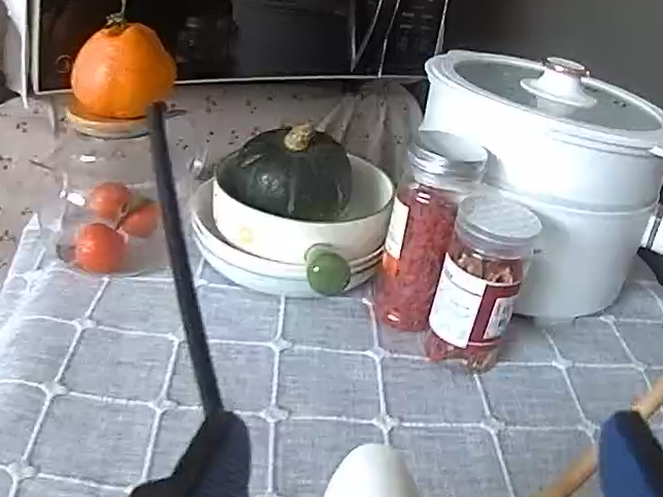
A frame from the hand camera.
Input: In the camera image, is it false that the green squash isn't on the jar's right?
Output: yes
Input: Suppose the jar and the green squash swapped spots. In the image, which side of the green squash would the jar then be on: right or left?
Output: right
